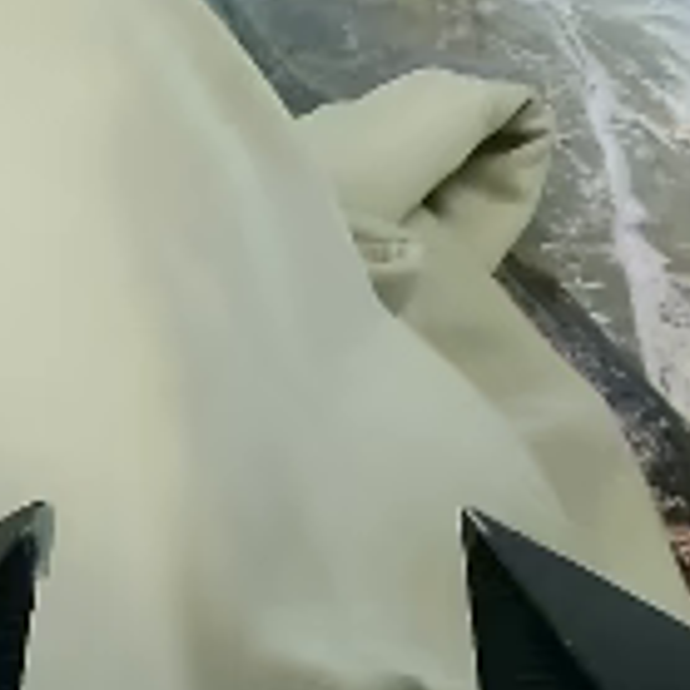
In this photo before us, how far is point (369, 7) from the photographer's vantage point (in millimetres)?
780

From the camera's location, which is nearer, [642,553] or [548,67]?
[642,553]

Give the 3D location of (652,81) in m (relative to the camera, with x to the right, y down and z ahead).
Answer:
(0.167, -0.143, 0.653)

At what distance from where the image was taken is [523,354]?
51.2cm

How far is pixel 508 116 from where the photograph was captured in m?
0.579

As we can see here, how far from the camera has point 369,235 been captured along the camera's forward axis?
0.508m

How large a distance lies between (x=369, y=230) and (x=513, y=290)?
98 millimetres

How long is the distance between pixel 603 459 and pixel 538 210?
0.574ft

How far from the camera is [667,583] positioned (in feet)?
1.442

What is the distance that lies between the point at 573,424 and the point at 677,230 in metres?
0.143

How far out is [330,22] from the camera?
78.0cm

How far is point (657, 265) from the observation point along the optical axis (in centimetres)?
56.2

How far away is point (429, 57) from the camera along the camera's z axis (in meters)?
0.725

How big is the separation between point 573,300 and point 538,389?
0.081 meters

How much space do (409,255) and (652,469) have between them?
0.137 meters

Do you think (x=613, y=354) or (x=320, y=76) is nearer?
(x=613, y=354)

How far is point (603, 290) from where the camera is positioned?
22.07 inches

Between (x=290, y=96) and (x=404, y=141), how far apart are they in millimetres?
188

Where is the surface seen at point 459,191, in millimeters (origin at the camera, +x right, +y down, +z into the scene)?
(56, -76, 581)

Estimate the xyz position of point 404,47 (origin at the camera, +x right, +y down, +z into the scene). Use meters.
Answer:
(0.037, -0.187, 0.738)
